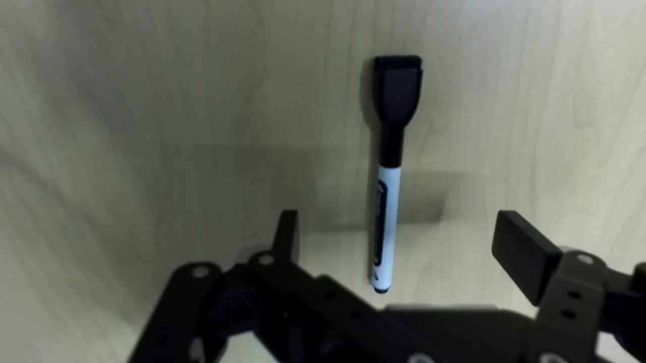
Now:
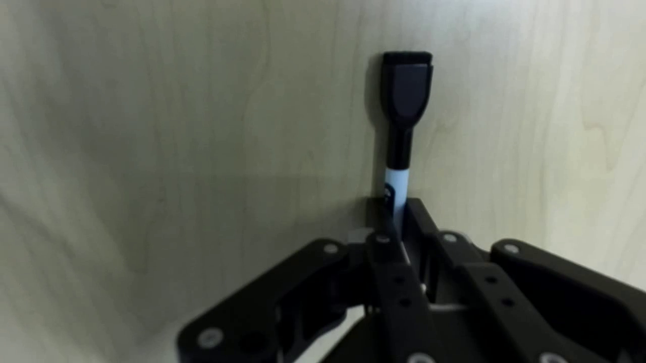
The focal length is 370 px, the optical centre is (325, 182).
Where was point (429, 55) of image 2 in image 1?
[418, 60]
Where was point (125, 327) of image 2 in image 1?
[142, 307]
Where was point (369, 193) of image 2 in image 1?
[366, 187]
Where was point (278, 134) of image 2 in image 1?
[277, 134]
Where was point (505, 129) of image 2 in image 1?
[496, 129]
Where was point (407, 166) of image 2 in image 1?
[398, 164]
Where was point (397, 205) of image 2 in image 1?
[390, 201]
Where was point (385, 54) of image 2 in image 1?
[377, 59]
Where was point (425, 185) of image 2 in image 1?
[417, 182]
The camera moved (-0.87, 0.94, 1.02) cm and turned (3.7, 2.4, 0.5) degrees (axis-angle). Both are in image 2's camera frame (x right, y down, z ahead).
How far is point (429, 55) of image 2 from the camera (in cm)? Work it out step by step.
In image 1: (418, 60)
Lens distortion: small
Corrected for the turn = (418, 60) rotated by (-3.7, -2.4, -0.5) degrees = (399, 86)
Disparity in y = 86 - 55 = 31 px
Pixels from centre = 86 - 182 = -96 px
Depth = (focal length * move down - pixels from centre * move ahead) / disparity = (370 * 0.94 - (-96) * 1.02) / 31 = (347.8 - (-97.92)) / 31 = 445.72 / 31 = 14.4 cm
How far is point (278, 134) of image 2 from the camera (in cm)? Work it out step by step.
In image 1: (277, 134)
Lens distortion: small
Corrected for the turn = (277, 134) rotated by (-3.7, -2.4, -0.5) degrees = (261, 158)
Disparity in y = 158 - 134 = 24 px
Pixels from centre = 158 - 182 = -24 px
Depth = (focal length * move down - pixels from centre * move ahead) / disparity = (370 * 0.94 - (-24) * 1.02) / 24 = (347.8 - (-24.48)) / 24 = 372.28 / 24 = 15.5 cm
